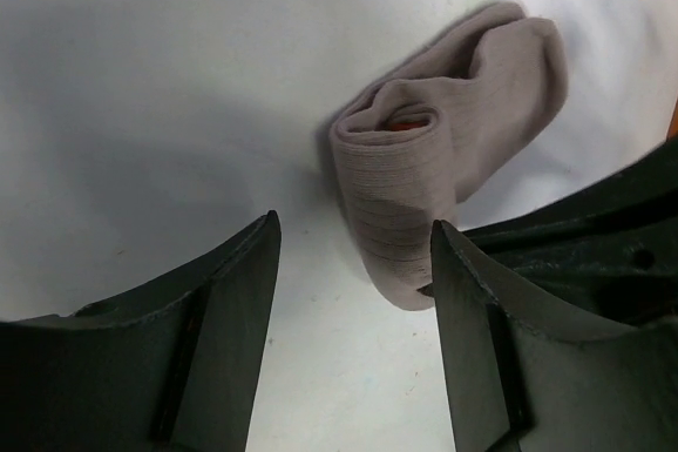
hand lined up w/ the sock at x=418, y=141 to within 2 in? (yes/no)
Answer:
yes
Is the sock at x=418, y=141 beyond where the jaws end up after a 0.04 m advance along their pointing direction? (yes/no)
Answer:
no
